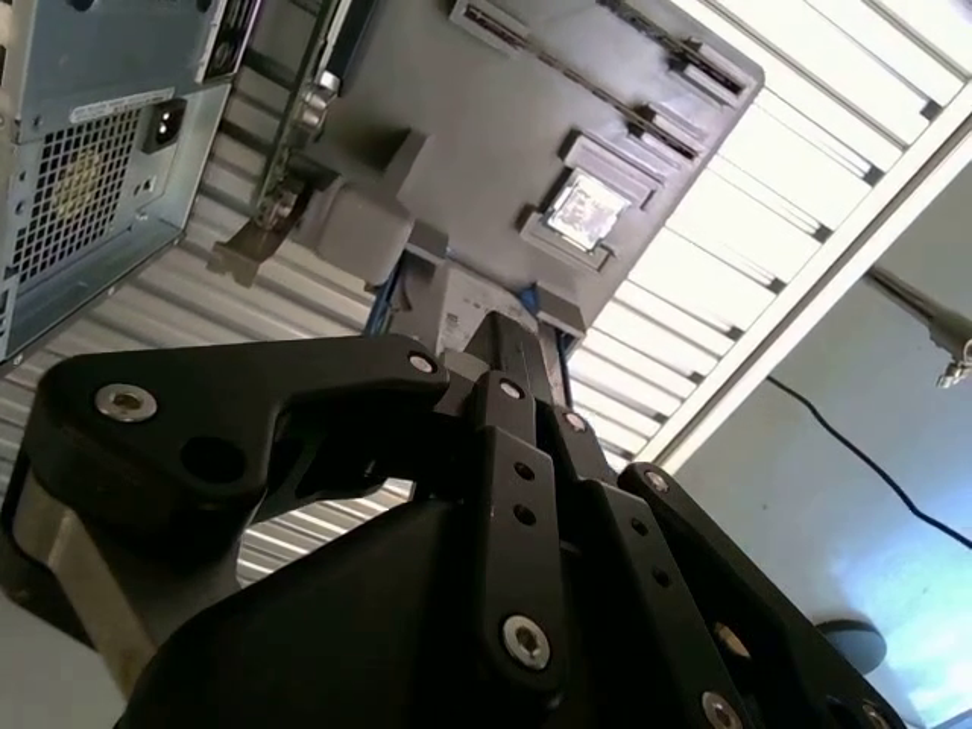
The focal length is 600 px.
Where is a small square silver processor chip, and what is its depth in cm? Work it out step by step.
Location: (585, 211)
Edge pixels: (566, 239), (604, 184)
Apparent size = √((604 - 566)² + (239 - 184)²) = 67 px
Real size ≈ 3.6 cm
Distance = focal length × real size / apparent size = 600 × 3.6 / 67 = 32.2 cm
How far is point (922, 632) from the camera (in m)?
1.893
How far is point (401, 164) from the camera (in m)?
0.266
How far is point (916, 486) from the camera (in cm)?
152.0
